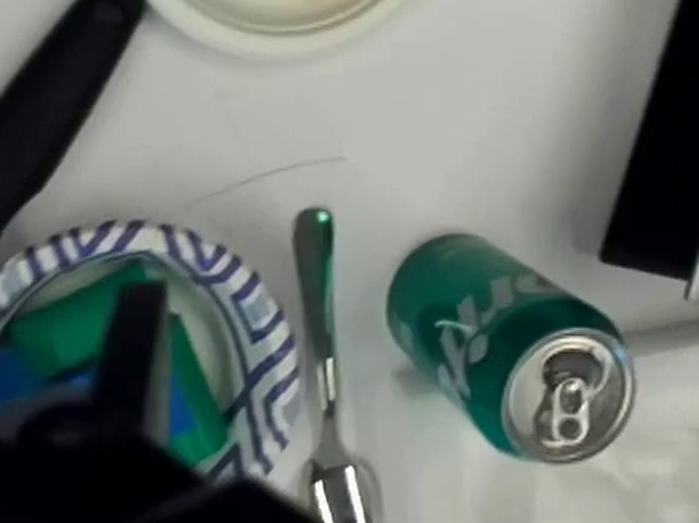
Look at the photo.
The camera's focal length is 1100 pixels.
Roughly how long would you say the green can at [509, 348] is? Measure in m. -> 0.119 metres
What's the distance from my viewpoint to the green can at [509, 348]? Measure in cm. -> 40.2 centimetres
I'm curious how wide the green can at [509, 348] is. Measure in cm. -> 6.1 centimetres
